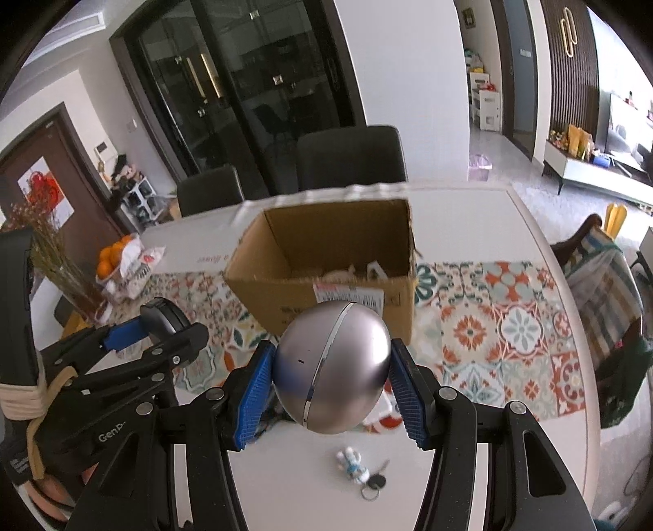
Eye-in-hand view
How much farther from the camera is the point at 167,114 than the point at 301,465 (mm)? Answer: 1060 millimetres
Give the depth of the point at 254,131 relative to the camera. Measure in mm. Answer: 1431 millimetres
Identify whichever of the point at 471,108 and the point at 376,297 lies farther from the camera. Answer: the point at 471,108
